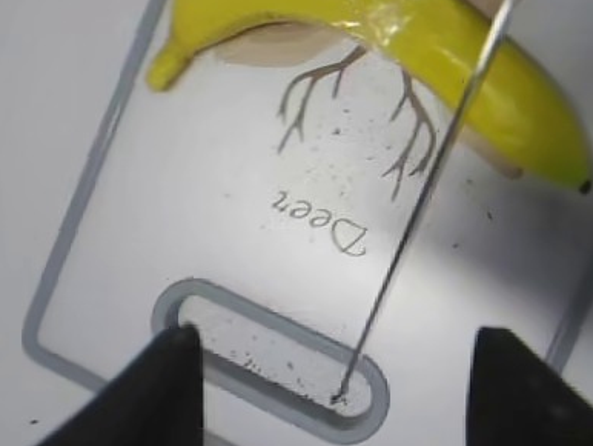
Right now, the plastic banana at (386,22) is 7.4 in from the gripper tips.
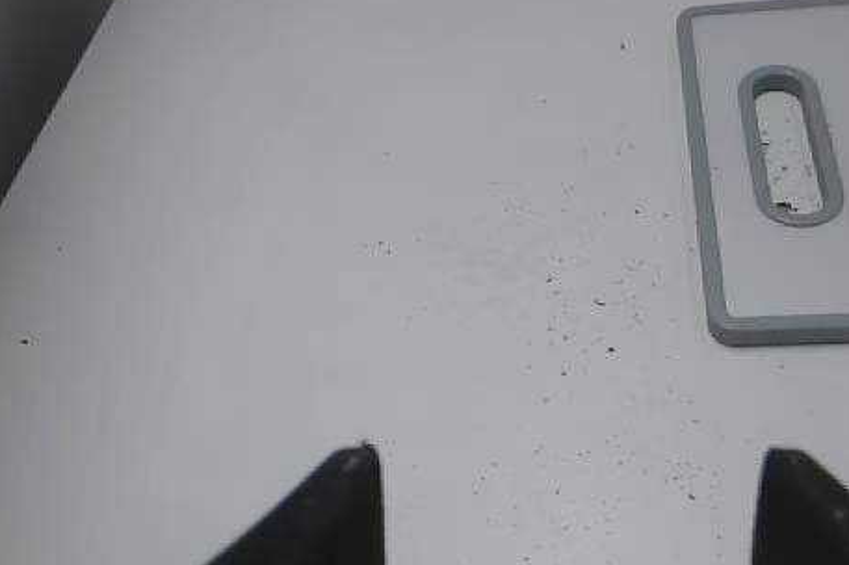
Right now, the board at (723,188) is 13.1 in from the gripper tips.
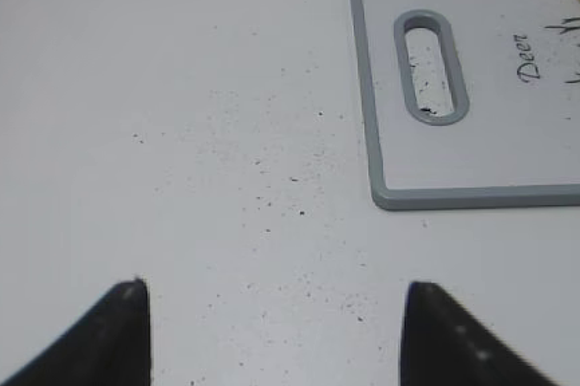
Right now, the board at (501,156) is 12.3 in from the gripper tips.
